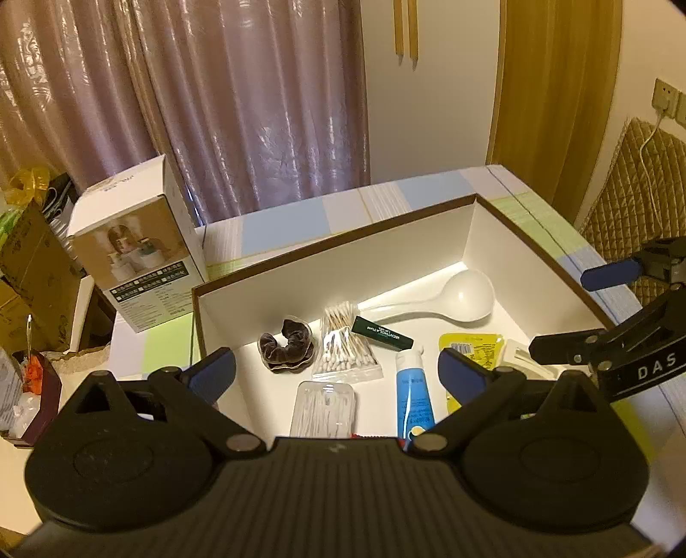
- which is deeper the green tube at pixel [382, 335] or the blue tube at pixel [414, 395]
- The green tube lies farther out.
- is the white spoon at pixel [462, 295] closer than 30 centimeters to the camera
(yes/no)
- No.
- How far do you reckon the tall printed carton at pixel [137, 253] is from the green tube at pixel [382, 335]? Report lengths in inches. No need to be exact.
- Looks like 12 inches.
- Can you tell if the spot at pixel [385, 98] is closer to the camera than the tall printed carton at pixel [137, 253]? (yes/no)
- No.
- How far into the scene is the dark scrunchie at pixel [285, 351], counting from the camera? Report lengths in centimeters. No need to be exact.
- That's 33 centimeters.
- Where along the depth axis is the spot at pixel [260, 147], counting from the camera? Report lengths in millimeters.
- 1331 millimeters or so.
